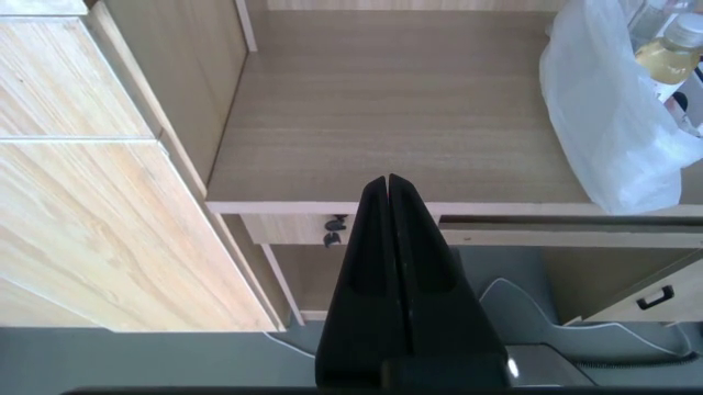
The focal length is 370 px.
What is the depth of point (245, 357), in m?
1.089
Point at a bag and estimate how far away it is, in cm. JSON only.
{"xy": [610, 110], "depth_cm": 43.6}
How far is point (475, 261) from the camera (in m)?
1.237
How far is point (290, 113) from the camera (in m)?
0.584
